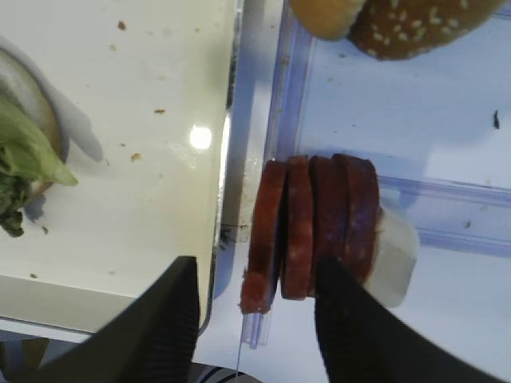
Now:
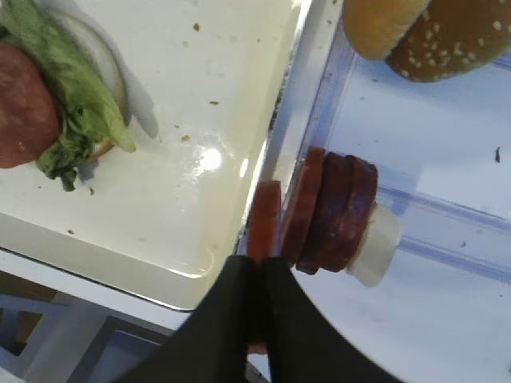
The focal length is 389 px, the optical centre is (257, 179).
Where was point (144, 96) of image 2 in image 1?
[78, 115]
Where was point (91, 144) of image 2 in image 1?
[27, 183]
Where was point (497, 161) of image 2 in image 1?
[497, 127]
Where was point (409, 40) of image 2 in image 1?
[370, 11]
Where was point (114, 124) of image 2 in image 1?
[43, 159]
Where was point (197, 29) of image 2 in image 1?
[123, 28]
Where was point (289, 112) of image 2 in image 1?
[248, 109]
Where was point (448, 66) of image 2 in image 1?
[424, 39]
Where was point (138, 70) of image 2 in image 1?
[64, 87]
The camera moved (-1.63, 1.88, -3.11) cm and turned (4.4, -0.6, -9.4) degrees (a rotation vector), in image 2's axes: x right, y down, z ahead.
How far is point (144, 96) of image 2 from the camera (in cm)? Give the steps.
Match in image 1: (78, 115)
Lens distortion: small
Without the rotation = (78, 115) rotated by (-4.4, 0.6, 9.4) degrees = (95, 118)
Shift in x = 95 - 144 = -49 px
Pixels from centre = 95 - 257 = -162 px
Depth = (focal length * move right - pixels from centre * move ahead) / shift = (389 * (-1.63) - (-162) * (-3.11)) / (-49) = (-634.07 - 503.82) / (-49) = -1137.89 / (-49) = 23.2 cm
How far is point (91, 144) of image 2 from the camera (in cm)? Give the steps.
Match in image 1: (27, 183)
Lens distortion: small
Without the rotation = (27, 183) rotated by (-4.4, 0.6, 9.4) degrees = (32, 176)
Shift in x = 32 - 91 = -59 px
Pixels from centre = 32 - 257 = -225 px
Depth = (focal length * move right - pixels from centre * move ahead) / shift = (389 * (-1.63) - (-225) * (-3.11)) / (-59) = (-634.07 - 699.75) / (-59) = -1333.82 / (-59) = 22.6 cm
